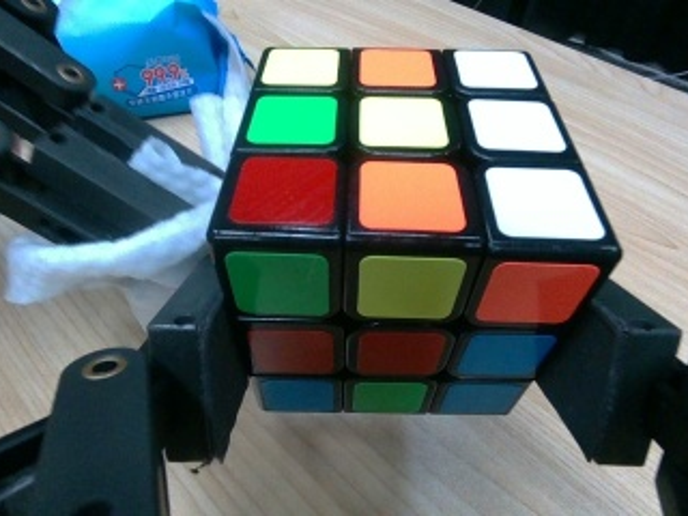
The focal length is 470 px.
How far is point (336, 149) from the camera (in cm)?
7.4
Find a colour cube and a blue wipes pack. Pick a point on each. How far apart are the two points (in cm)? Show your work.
Colour cube: at (416, 248), depth ≈ 6.5 cm
Blue wipes pack: at (149, 46), depth ≈ 23.8 cm
Difference across the image ≈ 15.2 cm
Depth difference = 23.8 - 6.5 = 17.3 cm
Distance = √(difference across the image² + depth difference²) = √(15.2² + 17.3²) = 23.0 cm
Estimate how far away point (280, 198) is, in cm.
6.8
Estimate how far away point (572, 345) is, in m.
0.079
